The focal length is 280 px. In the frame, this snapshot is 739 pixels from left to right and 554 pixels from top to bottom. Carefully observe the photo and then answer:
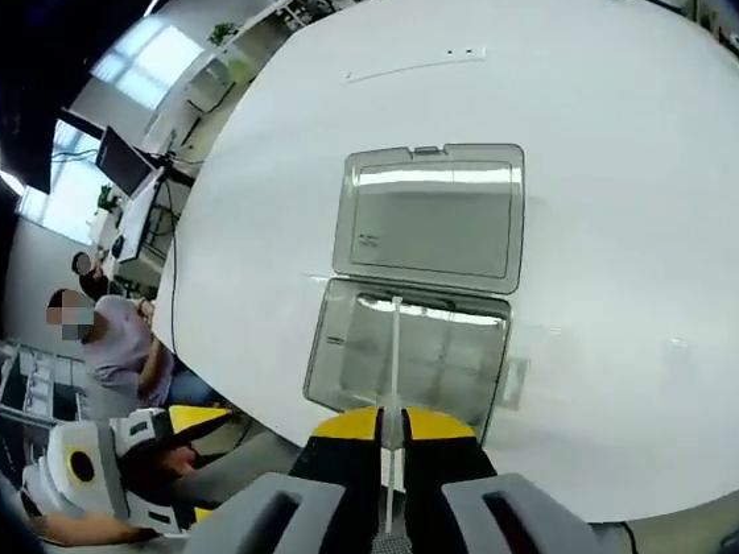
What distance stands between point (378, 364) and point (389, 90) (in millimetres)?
401

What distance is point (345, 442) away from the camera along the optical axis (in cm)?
7.5

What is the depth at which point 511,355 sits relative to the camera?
0.678 ft

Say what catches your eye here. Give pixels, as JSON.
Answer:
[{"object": "thin clear divider", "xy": [395, 346]}]

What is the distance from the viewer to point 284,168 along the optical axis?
0.433 meters

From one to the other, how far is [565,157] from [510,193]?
12.2 centimetres

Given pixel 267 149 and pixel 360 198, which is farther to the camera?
pixel 267 149

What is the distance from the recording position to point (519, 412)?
18.9 centimetres

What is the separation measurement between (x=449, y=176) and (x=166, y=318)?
2.160 feet

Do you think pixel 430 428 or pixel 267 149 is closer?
pixel 430 428

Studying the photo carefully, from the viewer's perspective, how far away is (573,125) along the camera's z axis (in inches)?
8.74

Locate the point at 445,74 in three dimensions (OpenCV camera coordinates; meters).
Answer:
(0.111, -0.312, 0.332)

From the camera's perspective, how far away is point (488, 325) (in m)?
0.222

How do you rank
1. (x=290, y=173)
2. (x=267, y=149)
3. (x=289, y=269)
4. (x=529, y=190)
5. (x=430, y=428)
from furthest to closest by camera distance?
(x=267, y=149) → (x=290, y=173) → (x=289, y=269) → (x=529, y=190) → (x=430, y=428)

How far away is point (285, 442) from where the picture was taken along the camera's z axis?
0.291m

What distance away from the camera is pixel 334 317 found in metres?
0.264

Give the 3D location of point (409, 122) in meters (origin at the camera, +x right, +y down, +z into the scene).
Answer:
(0.052, -0.210, 0.331)

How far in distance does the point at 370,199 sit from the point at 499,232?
121mm
